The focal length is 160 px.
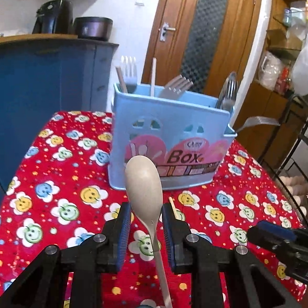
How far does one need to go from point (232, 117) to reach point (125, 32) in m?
1.257

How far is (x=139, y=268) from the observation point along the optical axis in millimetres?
146

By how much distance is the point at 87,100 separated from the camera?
3.387ft

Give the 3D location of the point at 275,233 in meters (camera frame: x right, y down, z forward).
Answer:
(0.128, 0.080, 0.116)

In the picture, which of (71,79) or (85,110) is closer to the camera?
(71,79)

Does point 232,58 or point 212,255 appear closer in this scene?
point 212,255

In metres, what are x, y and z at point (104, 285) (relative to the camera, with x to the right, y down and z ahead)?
(-0.050, 0.135, 0.120)

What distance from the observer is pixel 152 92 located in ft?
0.702

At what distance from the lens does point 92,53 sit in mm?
849

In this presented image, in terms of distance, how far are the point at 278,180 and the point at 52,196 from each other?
0.597 metres

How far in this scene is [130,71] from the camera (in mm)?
195

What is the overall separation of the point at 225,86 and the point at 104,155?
249mm

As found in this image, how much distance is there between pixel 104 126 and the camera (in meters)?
0.381

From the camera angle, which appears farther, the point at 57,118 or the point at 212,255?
the point at 57,118

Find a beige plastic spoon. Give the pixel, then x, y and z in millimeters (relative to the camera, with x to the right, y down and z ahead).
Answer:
(143, 190), at (-8, 29, 125)

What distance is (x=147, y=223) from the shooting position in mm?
119

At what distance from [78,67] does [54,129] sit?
0.632 m

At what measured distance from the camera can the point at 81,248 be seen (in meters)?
0.065
